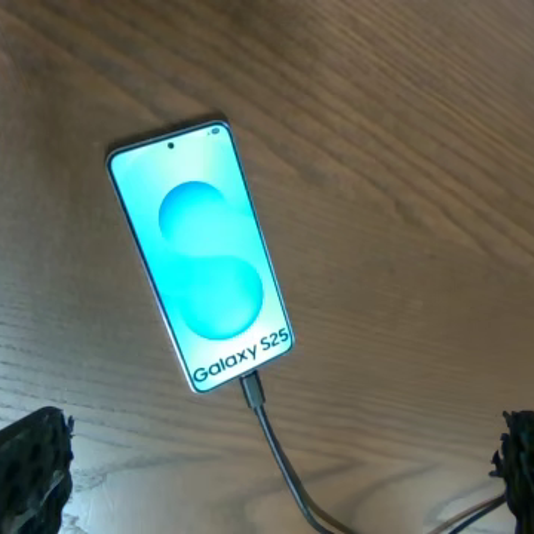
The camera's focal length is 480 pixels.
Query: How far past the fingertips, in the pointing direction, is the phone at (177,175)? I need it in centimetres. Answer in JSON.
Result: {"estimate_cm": 18.1}
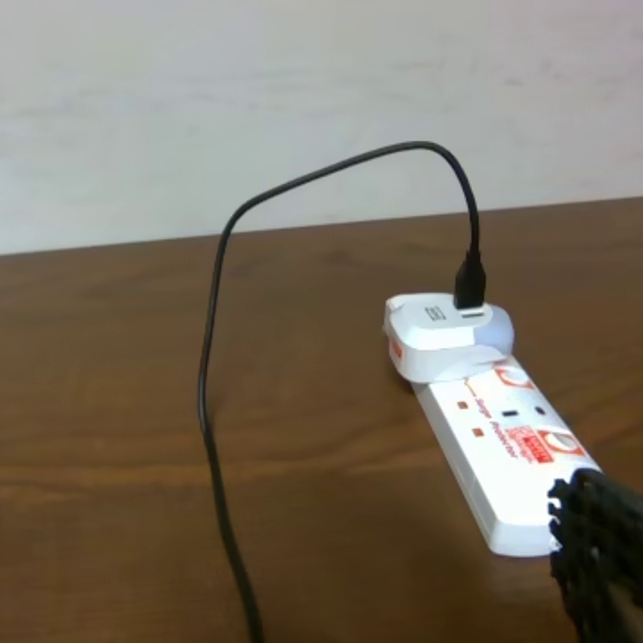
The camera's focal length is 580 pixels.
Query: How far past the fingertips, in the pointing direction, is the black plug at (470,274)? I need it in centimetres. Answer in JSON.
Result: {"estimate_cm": 24.5}
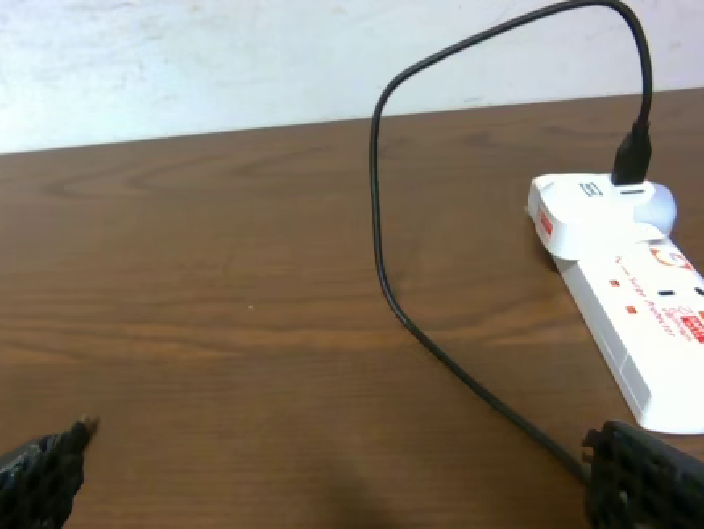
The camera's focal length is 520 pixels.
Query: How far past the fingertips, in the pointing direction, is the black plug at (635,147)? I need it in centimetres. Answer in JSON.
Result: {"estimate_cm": 22.1}
